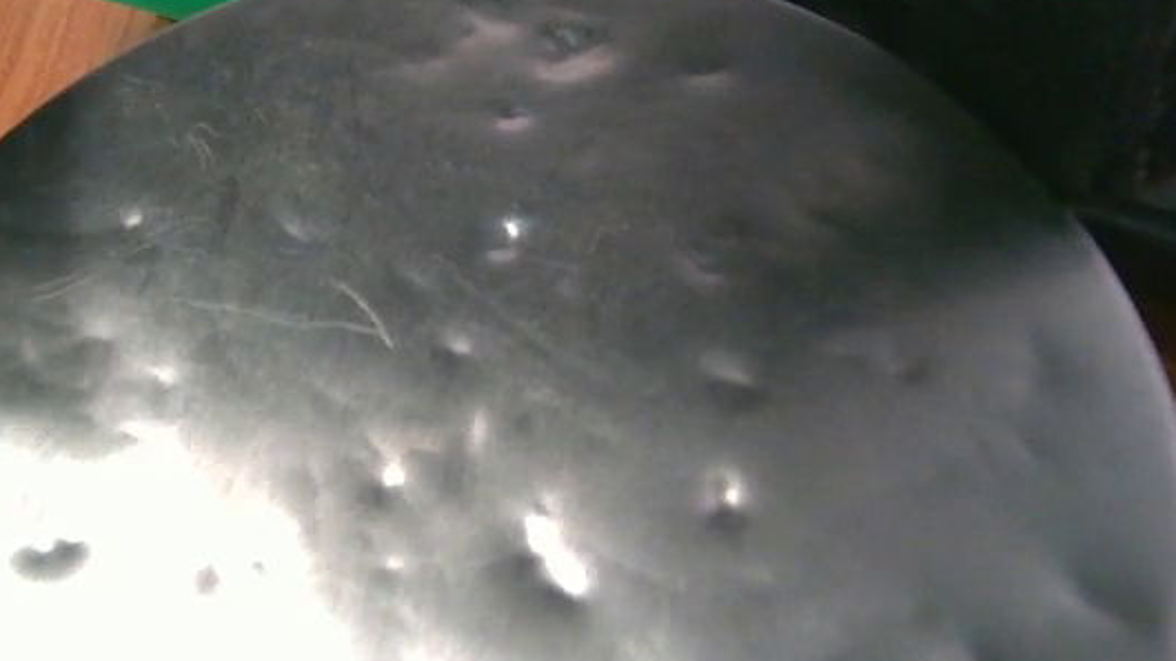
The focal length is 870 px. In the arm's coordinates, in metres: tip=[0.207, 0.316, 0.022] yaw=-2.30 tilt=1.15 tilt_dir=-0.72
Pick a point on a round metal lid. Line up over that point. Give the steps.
Round metal lid: at (491, 384)
Spot straight below the gripper: (485, 592)
Offset right in the image ≈ 0.002 m
Offset up in the image ≈ -0.006 m, ignoring height (the point only appears above the landing spot because of the viewpoint)
Image right, in the arm's axes = (cos(yaw), sin(yaw)) = (cos(-2.30), sin(-2.30)) = (-0.666, -0.746)
Image up, in the arm's axes = (-sin(yaw), cos(yaw)) = (0.746, -0.666)
Move = offset right × image right + offset up × image up = 0.002 × (-0.666, -0.746) + (-0.006) × (0.746, -0.666) = (-0.006, 0.003) m
Target = tip + move = (0.207, 0.316) + (-0.006, 0.003) = (0.201, 0.319) m
Distance to move = √((-0.006)² + 0.003²) = 0.007 m
Lined up already (within 0.02 m)? 0.007 < 0.02, so yes
